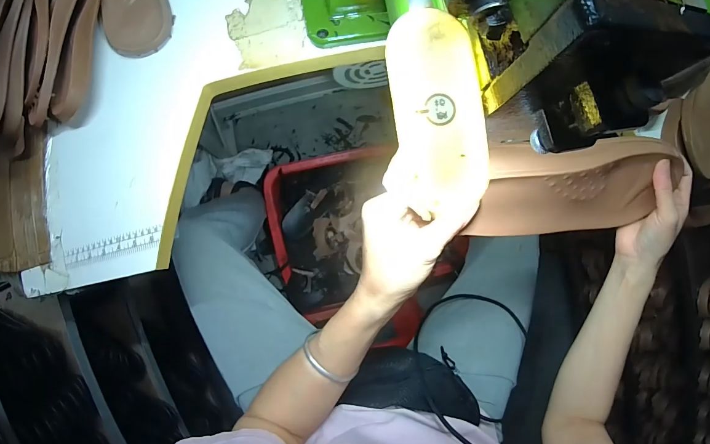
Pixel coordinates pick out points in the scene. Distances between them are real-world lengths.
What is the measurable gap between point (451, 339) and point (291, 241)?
52.9 centimetres

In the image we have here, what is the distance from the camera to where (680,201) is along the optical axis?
28.4cm

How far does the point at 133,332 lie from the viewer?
70.1 cm

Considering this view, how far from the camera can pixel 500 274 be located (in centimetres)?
59.3

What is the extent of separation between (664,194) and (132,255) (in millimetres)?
581

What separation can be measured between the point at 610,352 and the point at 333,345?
0.986 ft

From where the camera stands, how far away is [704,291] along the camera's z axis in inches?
21.68

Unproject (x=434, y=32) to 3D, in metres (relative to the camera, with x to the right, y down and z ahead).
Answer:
(0.029, -0.072, 0.128)

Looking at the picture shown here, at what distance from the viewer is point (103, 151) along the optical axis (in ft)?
1.33

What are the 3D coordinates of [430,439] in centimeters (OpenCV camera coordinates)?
(6.9, 21.3, 32.0)

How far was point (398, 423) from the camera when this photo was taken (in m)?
0.35

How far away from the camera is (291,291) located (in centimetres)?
100.7

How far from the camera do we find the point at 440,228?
283 millimetres

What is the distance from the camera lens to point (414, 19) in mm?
128

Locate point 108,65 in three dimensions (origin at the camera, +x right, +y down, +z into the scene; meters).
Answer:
(-0.346, -0.213, 0.410)
